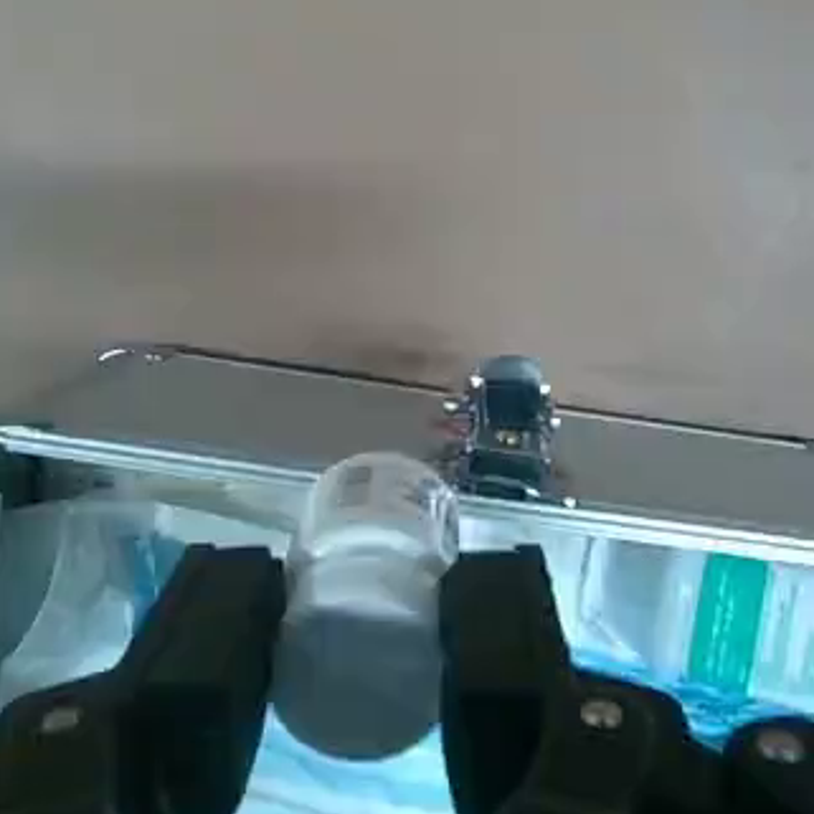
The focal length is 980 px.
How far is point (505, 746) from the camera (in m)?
0.109
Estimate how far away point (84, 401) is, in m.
0.251
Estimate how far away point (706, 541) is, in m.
0.212
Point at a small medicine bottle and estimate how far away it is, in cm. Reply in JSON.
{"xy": [368, 587], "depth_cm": 12.9}
